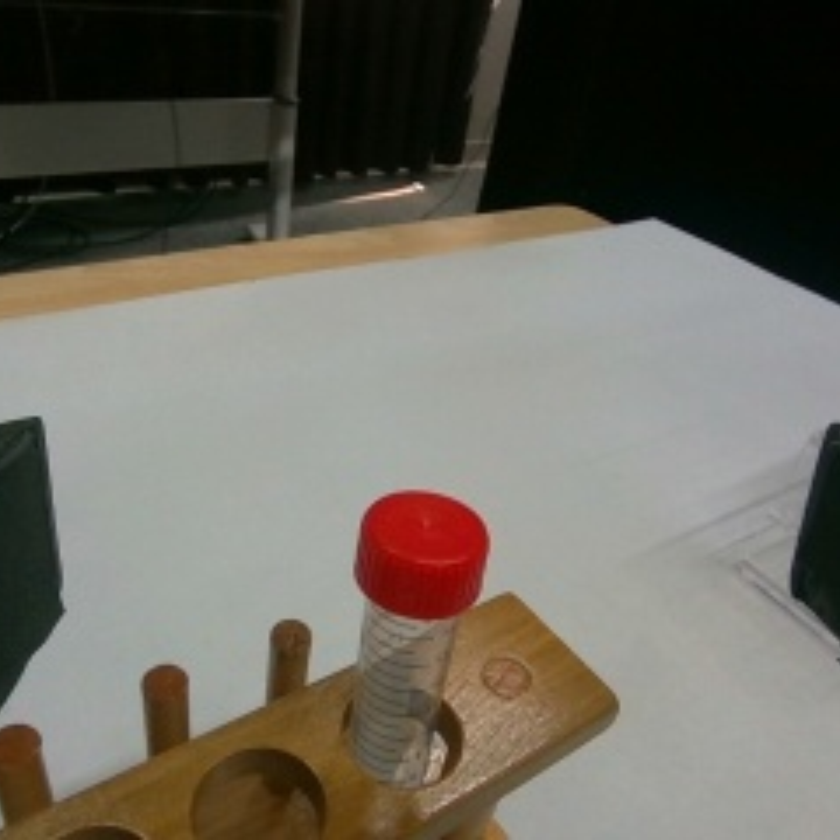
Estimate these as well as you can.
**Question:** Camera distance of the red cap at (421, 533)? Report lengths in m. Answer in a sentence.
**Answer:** Looking through the camera, the red cap at (421, 533) is about 0.121 m away.

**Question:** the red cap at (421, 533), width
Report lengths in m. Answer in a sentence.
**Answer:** The breadth of the red cap at (421, 533) is about 0.020 m.

